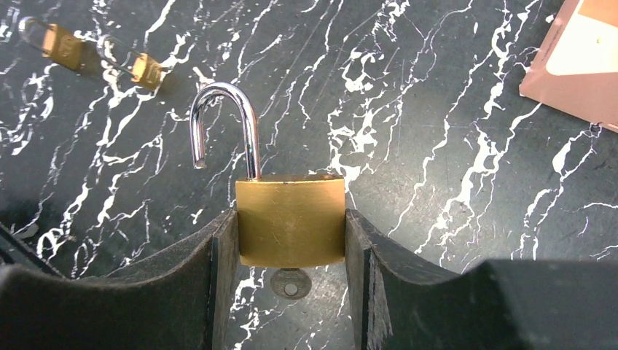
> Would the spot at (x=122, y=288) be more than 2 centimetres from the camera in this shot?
yes
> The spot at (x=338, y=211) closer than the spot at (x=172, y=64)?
yes
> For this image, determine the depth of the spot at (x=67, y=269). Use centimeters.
I'd say 32.5 centimetres.
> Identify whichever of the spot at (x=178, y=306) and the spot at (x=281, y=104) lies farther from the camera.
The spot at (x=281, y=104), it's more distant.
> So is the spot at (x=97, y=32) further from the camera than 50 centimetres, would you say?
no
